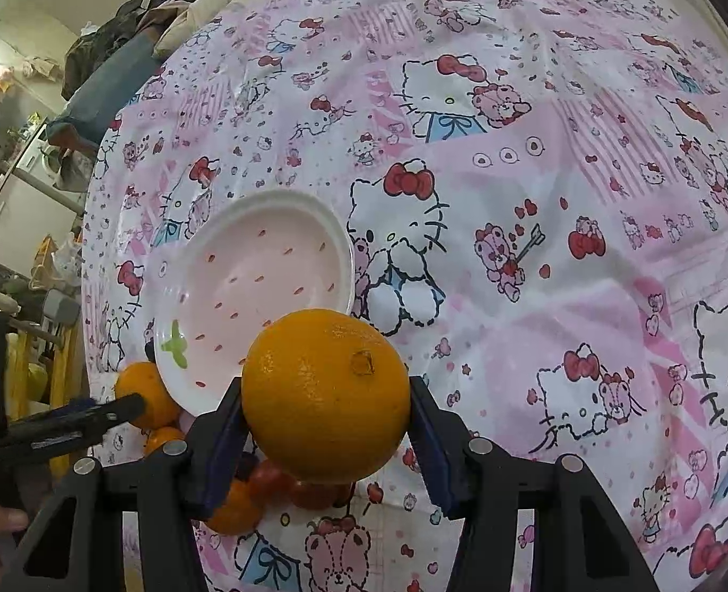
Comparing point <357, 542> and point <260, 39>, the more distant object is point <260, 39>.
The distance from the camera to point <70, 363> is 99.4 cm.
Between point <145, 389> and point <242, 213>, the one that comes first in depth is point <145, 389>.
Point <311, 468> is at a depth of 8.8 cm.
